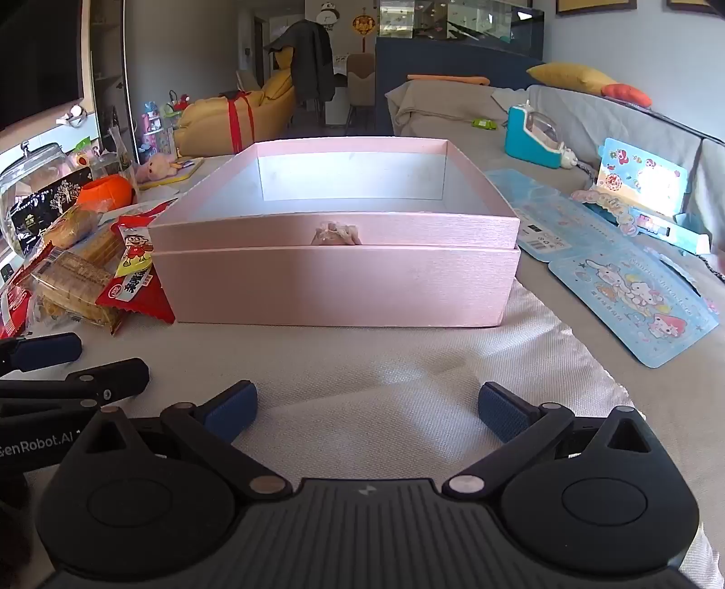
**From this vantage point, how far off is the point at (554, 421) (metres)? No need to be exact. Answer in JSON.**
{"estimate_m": 0.07}

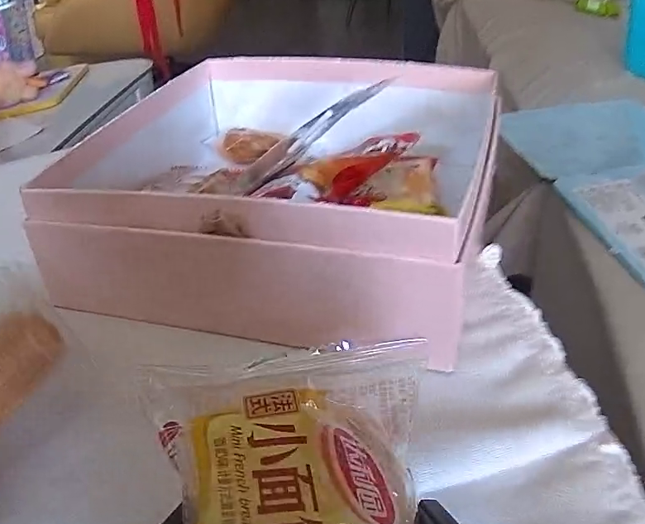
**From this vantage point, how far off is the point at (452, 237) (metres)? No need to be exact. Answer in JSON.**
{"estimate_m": 0.21}

